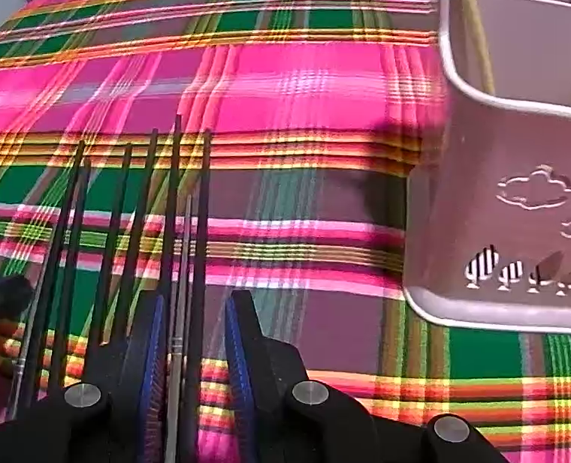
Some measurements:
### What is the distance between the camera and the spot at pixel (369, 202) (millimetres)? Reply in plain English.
The spot at pixel (369, 202) has a depth from the camera of 236 millimetres.

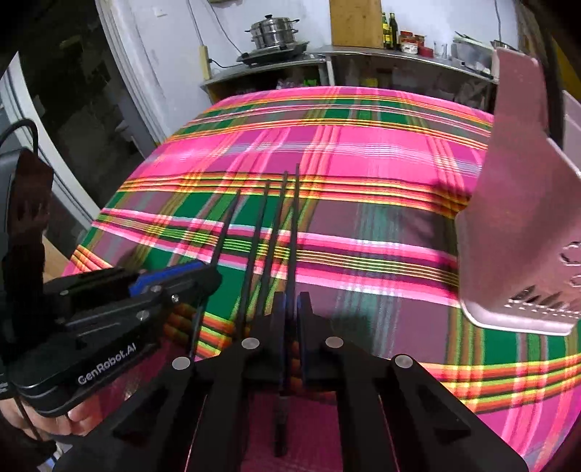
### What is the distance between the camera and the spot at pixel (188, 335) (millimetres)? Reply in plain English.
The spot at pixel (188, 335) has a depth from the camera of 134 millimetres.

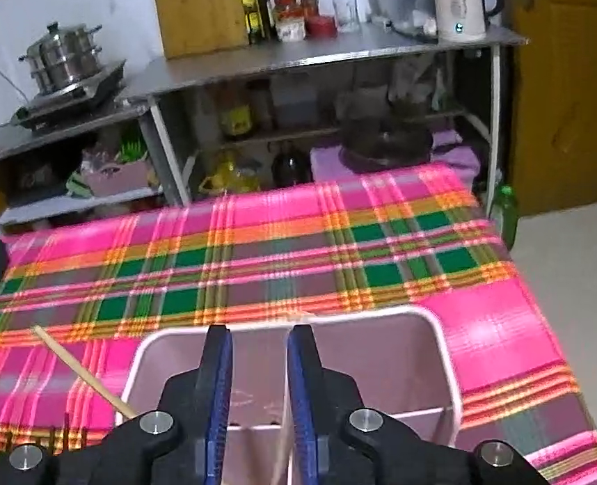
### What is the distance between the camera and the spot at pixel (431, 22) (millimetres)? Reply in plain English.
The spot at pixel (431, 22) has a depth from the camera of 1122 millimetres.

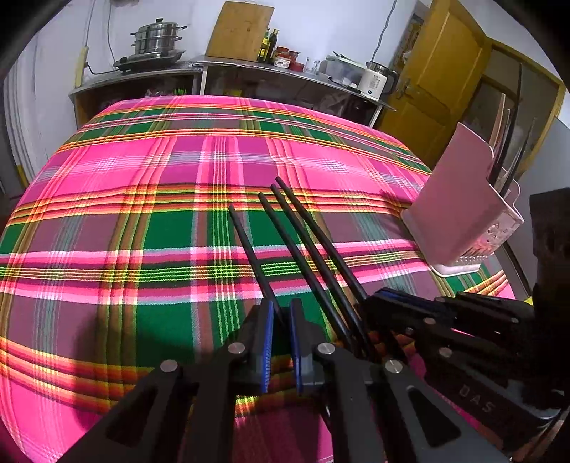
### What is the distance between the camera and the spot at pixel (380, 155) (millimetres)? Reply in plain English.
The spot at pixel (380, 155) has a depth from the camera of 354 millimetres.

